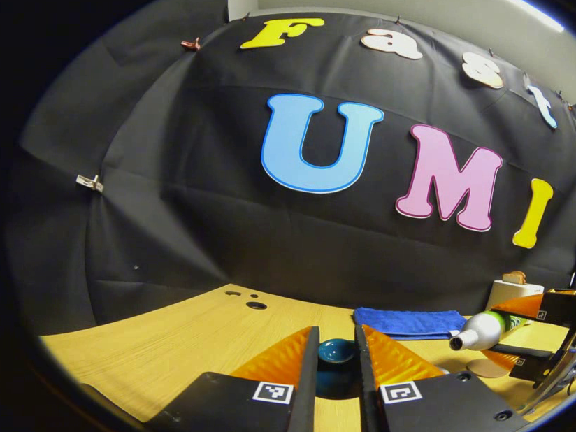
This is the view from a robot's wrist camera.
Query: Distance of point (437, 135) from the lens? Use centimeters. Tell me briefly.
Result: Point (437, 135) has a depth from the camera of 52.0 cm.
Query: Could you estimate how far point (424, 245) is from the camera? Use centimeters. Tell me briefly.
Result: Seen from the camera, point (424, 245) lies at a depth of 53.2 cm.
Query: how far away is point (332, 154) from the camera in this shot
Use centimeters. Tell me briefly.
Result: Point (332, 154) lies at roughly 56.5 cm from the camera.
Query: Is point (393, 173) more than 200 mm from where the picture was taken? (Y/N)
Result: Y
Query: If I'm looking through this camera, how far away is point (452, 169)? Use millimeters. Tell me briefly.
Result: Along the camera's viewing axis, point (452, 169) is 510 mm out.
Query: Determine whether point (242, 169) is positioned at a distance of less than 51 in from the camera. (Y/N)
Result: Y
